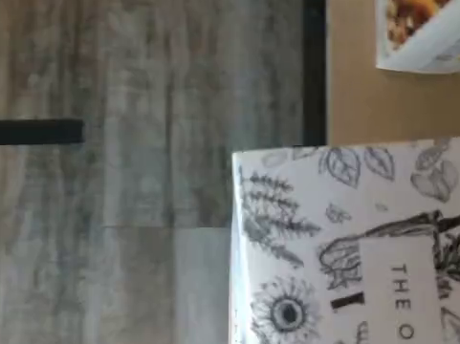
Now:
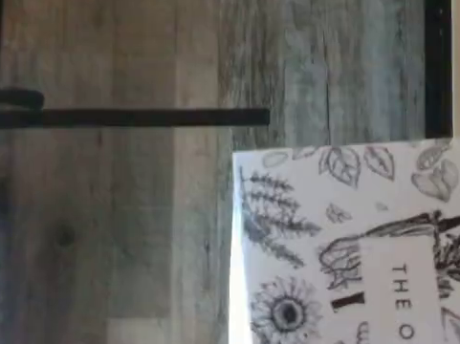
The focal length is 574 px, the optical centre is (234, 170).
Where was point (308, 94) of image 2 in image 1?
[141, 101]
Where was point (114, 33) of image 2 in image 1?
out of view
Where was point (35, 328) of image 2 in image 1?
out of view
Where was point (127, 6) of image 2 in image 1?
out of view
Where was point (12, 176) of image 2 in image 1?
out of view
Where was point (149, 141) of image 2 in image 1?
out of view
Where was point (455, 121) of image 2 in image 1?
[331, 140]
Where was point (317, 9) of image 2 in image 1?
out of view
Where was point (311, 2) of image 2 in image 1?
out of view
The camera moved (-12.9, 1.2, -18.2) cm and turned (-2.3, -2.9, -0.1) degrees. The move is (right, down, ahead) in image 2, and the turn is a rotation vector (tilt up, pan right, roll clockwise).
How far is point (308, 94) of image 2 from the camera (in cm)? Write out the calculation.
Match in image 1: (141, 101)
Lens distortion: small
Without the rotation = (141, 101) rotated by (2.3, 2.9, 0.1) degrees = (170, 78)
Disparity in x = 170 − 308 = -138 px
Pixels from centre = 170 − 234 = -64 px
Depth = (focal length × move right − pixels from centre × move ahead) ÷ disparity = (574 × (-12.9) − (-64) × (-18.2)) ÷ (-138) = (-7404.6 − 1164.8) ÷ (-138) = -8569.4 ÷ (-138) = 62.1 cm
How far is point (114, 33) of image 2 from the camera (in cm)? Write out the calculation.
Match in image 1: out of view, so can't triangulate
Depth ≈ 62.1 cm
